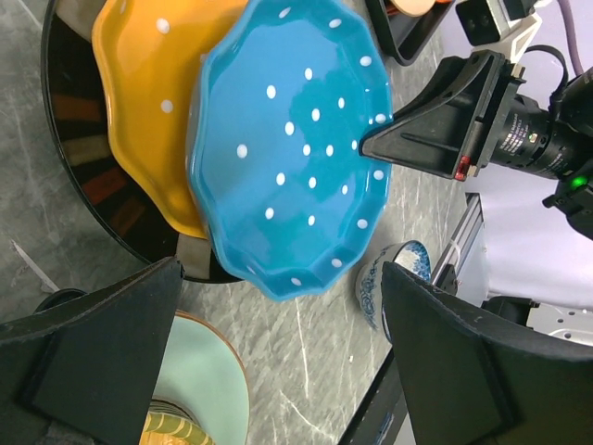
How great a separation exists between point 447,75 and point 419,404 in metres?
0.291

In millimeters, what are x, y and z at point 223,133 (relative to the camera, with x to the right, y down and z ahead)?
(-41, -52, 206)

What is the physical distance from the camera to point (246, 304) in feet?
1.008

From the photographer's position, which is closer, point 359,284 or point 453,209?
point 359,284

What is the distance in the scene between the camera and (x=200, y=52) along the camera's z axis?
0.664ft

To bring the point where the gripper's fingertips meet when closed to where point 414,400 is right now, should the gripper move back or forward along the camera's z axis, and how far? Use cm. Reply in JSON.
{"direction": "back", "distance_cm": 4.3}

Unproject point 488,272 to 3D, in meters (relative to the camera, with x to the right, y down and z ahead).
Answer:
(0.457, 0.112, 0.851)

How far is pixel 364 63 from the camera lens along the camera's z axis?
0.269 metres

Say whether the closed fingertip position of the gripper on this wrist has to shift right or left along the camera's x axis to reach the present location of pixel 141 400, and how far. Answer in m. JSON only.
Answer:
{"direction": "left", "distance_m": 0.042}

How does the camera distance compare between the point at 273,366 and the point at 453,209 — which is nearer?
the point at 273,366

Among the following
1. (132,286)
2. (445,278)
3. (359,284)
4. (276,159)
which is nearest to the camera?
(132,286)

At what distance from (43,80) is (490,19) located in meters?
0.319

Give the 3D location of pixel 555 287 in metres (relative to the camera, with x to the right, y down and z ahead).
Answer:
(0.573, 0.139, 0.790)

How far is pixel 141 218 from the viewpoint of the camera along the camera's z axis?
0.199 m

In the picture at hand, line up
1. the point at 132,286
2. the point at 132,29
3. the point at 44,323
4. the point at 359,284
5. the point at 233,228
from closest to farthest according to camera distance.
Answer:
the point at 44,323 → the point at 132,286 → the point at 132,29 → the point at 233,228 → the point at 359,284

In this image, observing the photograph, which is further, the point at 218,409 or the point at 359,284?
the point at 359,284

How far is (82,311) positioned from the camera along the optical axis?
89mm

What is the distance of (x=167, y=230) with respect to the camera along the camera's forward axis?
0.697 ft

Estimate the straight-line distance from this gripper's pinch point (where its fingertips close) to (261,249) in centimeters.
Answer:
8.8

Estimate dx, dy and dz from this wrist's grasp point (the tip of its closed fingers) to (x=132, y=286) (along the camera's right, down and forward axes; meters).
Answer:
(-0.042, 0.001, -0.042)

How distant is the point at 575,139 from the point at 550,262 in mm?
559

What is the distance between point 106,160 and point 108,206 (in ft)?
0.075

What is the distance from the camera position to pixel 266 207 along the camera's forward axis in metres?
0.236

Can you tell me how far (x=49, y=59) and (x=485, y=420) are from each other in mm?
203

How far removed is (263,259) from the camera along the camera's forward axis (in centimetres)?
23.9

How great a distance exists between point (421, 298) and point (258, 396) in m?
0.271

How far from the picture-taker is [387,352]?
0.510 metres
